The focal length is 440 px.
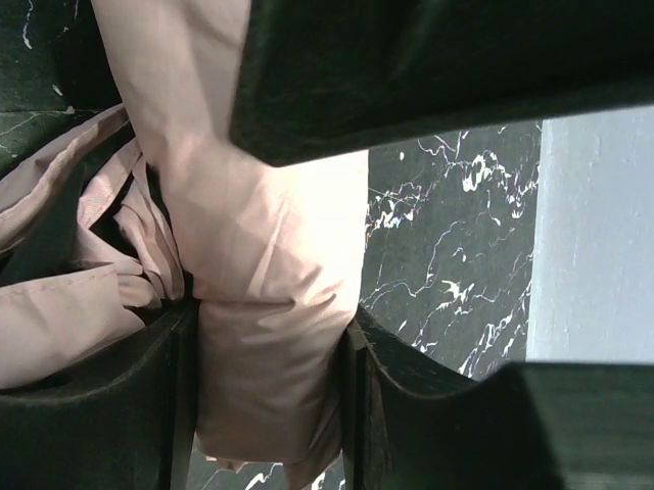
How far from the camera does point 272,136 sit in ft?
0.264

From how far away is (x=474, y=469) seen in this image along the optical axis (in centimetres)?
4.7

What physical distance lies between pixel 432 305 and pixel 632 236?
0.283 metres

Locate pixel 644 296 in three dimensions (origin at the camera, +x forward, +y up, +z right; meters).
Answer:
(0.468, -0.052, 0.318)

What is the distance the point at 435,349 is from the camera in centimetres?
32.3

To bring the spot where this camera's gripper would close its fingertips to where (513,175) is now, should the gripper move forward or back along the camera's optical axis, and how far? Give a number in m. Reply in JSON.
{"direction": "forward", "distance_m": 0.264}

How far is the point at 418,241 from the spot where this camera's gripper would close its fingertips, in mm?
154

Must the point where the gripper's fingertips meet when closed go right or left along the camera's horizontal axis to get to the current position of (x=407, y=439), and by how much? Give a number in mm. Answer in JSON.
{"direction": "right", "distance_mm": 30}

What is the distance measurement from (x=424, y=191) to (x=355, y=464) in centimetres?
20.1

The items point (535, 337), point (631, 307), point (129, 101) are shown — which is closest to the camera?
point (129, 101)

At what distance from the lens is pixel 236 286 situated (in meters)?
0.104

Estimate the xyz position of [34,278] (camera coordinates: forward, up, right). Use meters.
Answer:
(0.082, -0.006, -0.057)

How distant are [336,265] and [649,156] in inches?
17.96

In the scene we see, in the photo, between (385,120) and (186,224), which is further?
(186,224)

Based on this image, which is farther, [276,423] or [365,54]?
[276,423]

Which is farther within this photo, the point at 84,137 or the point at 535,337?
the point at 535,337

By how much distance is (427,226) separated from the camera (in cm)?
28.8

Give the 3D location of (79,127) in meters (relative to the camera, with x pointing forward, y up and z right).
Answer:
(0.106, 0.030, -0.062)

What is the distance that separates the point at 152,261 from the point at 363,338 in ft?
0.175

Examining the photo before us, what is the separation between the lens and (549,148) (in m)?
0.491

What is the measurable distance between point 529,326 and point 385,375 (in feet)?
1.685

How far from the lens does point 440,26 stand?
0.057 metres

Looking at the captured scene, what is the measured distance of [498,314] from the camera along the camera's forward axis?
429 millimetres

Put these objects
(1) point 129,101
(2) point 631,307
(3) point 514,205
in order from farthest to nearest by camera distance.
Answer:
(2) point 631,307 → (3) point 514,205 → (1) point 129,101

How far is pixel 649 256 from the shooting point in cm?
45.8

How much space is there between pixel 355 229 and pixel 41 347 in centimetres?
7.3

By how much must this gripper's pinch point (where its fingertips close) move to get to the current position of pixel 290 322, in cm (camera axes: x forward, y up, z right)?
(-4.1, 0.0, 1.1)
